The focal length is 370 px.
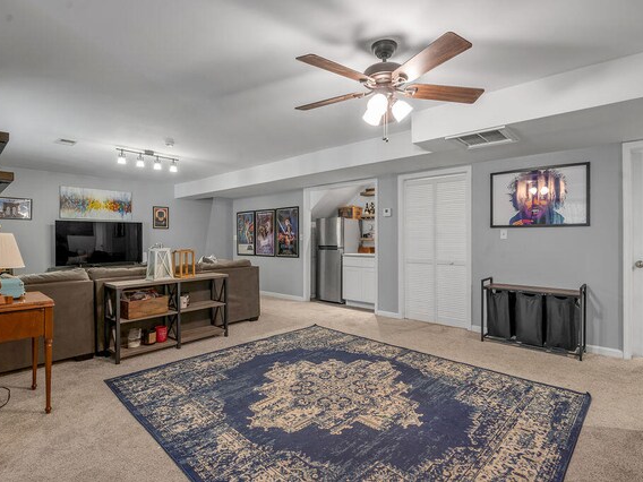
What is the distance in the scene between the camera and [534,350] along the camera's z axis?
12.2 feet

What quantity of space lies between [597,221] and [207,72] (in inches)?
152

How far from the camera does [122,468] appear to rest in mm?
1876

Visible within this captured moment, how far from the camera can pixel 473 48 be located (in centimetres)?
231

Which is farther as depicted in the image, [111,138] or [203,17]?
[111,138]

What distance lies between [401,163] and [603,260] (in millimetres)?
2335

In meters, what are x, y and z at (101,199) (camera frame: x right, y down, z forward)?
(-4.14, -0.78, 7.00)

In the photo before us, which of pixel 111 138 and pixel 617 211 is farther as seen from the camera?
pixel 111 138

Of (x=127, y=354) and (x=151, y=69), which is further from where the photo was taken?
(x=127, y=354)

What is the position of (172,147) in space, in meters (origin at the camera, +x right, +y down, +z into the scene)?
(-1.97, -1.24, 4.91)

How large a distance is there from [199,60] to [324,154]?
2641 mm

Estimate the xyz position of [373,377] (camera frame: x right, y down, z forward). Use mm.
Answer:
(423, 1114, 2990)

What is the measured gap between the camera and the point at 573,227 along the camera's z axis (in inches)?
149

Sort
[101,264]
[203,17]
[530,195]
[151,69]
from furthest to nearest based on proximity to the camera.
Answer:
1. [101,264]
2. [530,195]
3. [151,69]
4. [203,17]

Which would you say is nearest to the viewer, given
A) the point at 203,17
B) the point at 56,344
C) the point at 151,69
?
the point at 203,17

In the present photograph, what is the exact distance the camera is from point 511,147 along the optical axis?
3.68 m

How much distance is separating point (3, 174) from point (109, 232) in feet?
16.6

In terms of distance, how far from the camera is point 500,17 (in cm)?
199

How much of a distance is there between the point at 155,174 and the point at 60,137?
7.86ft

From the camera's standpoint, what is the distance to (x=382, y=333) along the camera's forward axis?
14.4 ft

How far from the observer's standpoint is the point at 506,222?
13.8 ft

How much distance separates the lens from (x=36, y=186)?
20.7 feet

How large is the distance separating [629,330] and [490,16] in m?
3.29
